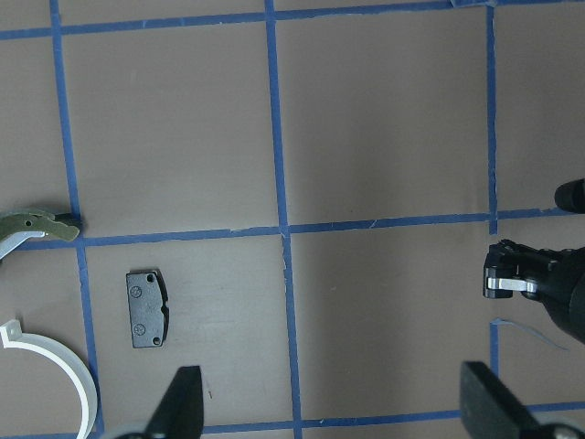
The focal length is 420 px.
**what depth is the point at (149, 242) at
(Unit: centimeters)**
~49.6 cm

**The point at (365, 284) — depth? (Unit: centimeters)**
~50.1 cm

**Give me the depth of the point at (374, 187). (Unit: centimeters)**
~49.0 cm

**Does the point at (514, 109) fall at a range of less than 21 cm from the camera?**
nope

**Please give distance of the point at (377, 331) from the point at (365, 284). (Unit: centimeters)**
~5.9 cm

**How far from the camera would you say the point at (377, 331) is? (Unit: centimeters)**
~50.7 cm

